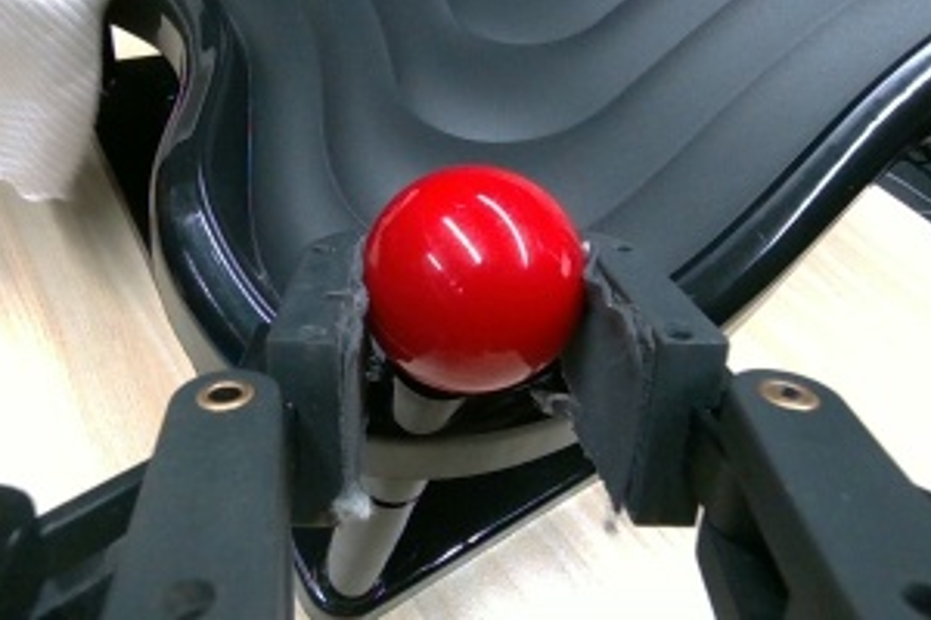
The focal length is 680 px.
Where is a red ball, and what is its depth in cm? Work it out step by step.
Pixel: (473, 243)
Edges: (473, 168), (473, 392)
Size in the image = 392 - 168 = 224 px
True size ~ 2.8 cm
Distance from the camera = focal length * true size / size in the image = 680 * 2.8 / 224 = 8.5 cm
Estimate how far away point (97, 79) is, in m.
0.213
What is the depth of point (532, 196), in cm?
8.5
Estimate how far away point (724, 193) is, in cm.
13.1
